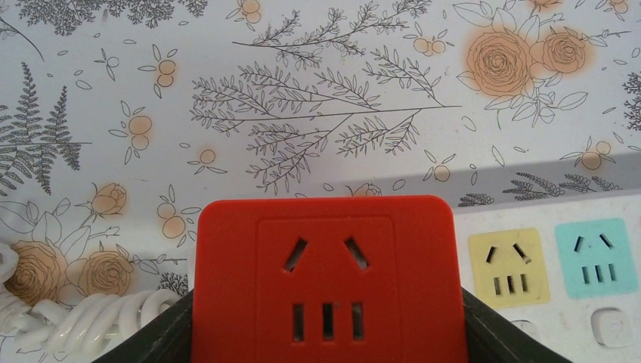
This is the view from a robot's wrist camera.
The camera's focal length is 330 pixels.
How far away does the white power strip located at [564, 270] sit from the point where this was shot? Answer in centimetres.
14.9 cm
